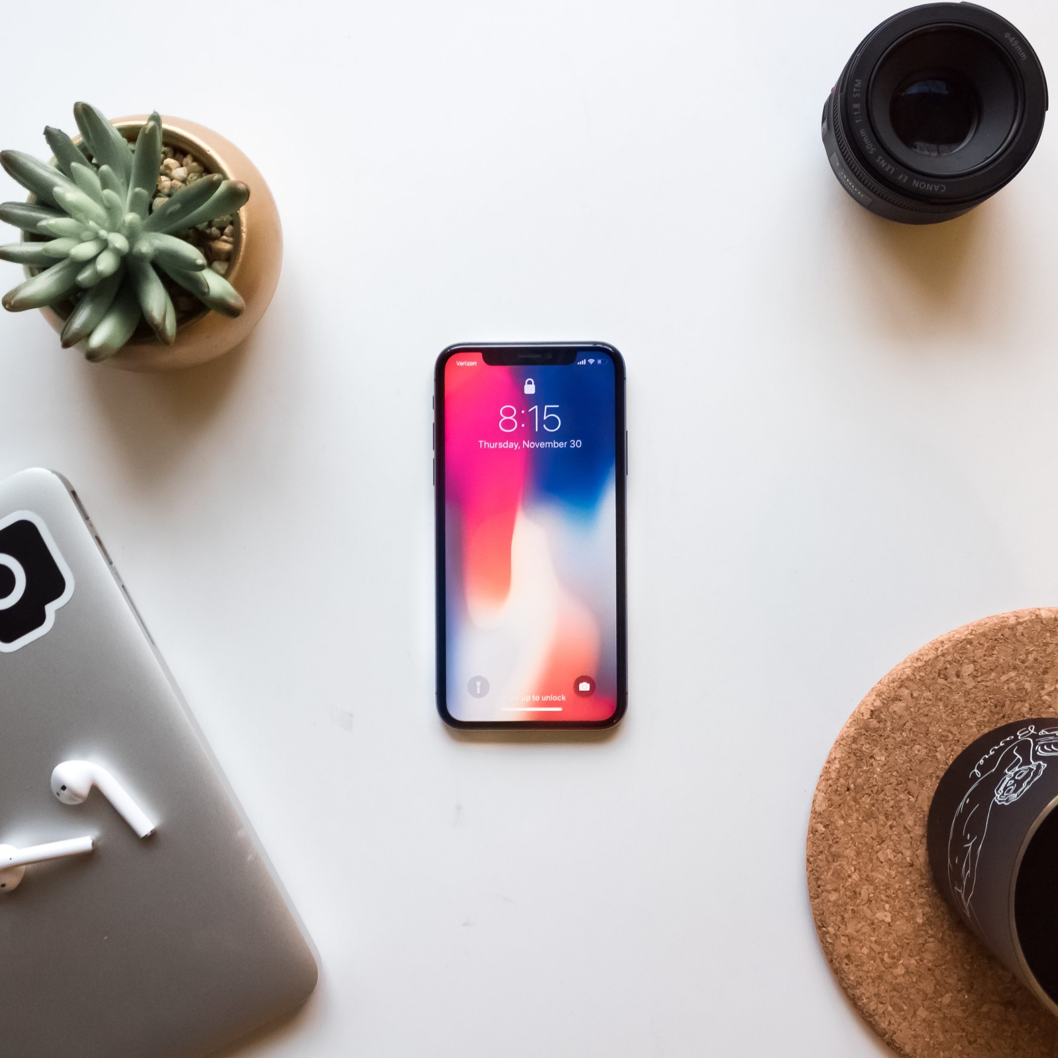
**Does the lens glass element seen at [935, 112] stretch wider than 14 mm?**
yes

**Width across the dark phone frame seen at [621, 488], please.**
71 mm

**What is the length of the white earbud seen at [109, 787] at its widest or tallest, whichever is longer?**
40 mm

**How about the white earbud seen at [109, 787], does it exceed 30 mm across?**
no

